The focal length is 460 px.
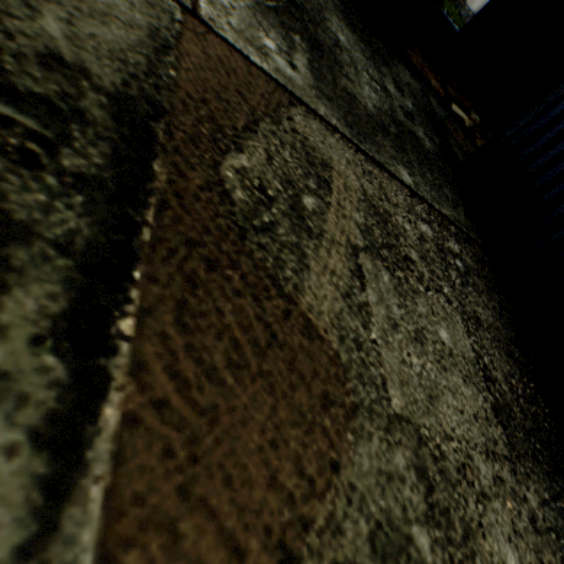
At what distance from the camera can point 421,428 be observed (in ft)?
8.67

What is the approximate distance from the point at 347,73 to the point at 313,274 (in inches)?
147

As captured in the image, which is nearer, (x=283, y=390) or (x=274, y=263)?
(x=283, y=390)

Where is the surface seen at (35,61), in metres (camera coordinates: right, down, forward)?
(-1.09, -0.97, 2.32)

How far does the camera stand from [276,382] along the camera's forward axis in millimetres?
2117

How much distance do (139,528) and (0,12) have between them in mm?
2325

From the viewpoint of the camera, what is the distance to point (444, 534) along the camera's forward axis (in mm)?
2246

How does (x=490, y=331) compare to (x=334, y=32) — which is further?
(x=334, y=32)

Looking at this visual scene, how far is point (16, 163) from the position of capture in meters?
1.92

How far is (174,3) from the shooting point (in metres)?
3.60

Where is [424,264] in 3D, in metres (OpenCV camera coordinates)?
(1.27, -0.14, 4.05)

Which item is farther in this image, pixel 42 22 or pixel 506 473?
pixel 506 473

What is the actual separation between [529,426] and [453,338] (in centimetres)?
106

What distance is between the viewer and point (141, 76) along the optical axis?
2809 mm

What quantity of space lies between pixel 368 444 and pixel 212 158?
1821mm

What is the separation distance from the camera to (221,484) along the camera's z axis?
5.42 feet

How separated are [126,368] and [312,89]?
365 cm

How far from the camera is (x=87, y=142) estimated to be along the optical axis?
2.23 meters

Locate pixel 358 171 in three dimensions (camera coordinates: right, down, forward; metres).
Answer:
(0.70, -0.96, 4.21)

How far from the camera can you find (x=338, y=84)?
517 cm

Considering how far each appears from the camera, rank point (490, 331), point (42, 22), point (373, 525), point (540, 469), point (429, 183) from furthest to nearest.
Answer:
point (429, 183)
point (490, 331)
point (540, 469)
point (42, 22)
point (373, 525)

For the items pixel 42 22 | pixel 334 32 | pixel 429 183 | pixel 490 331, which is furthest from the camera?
pixel 334 32

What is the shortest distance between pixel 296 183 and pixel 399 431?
1.81m
